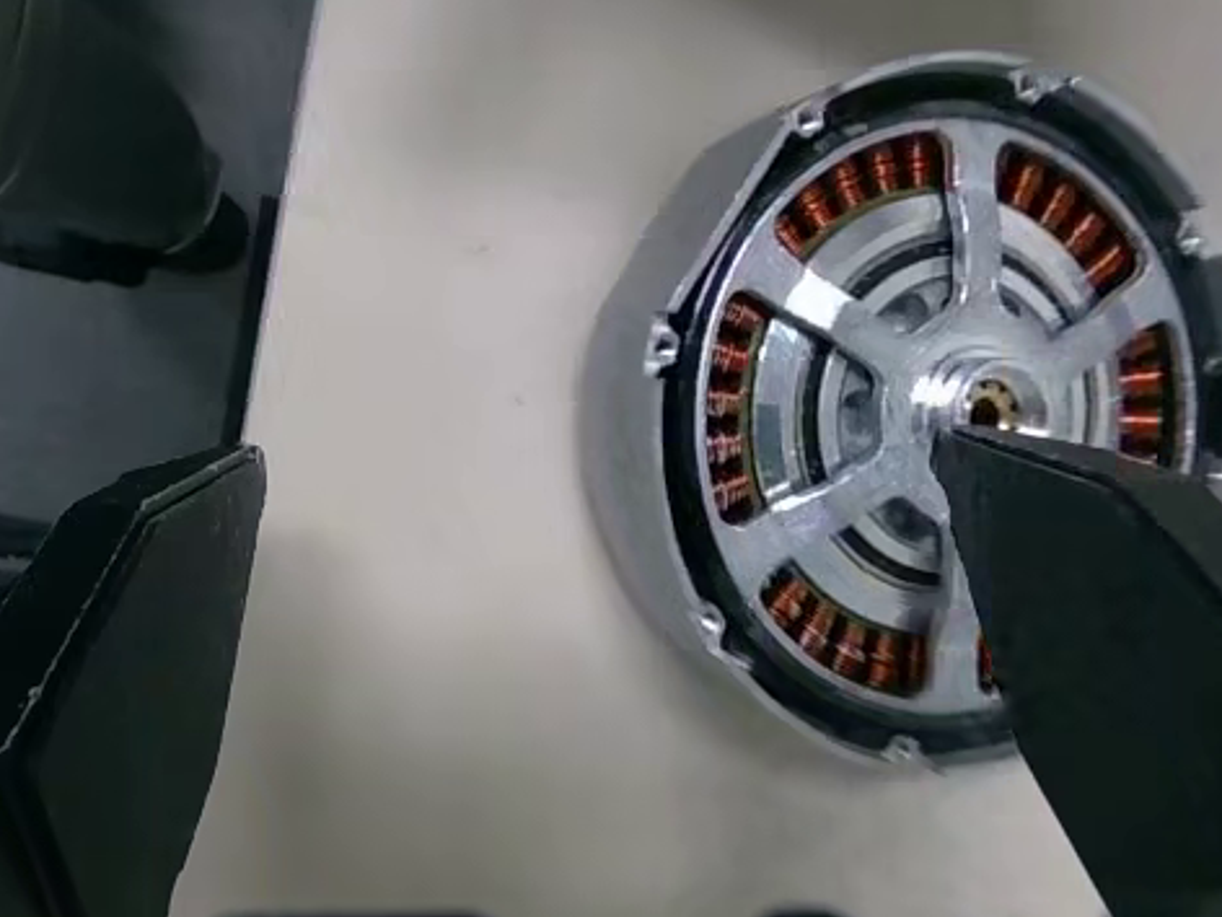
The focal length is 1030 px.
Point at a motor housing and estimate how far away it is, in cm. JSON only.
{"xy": [638, 493], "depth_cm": 13.1}
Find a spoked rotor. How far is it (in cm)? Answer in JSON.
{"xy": [948, 387], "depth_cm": 13.0}
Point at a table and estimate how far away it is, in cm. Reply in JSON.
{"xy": [441, 591], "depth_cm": 13.6}
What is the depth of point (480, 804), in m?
0.137
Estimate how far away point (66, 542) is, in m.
0.074
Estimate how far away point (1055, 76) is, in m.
0.129
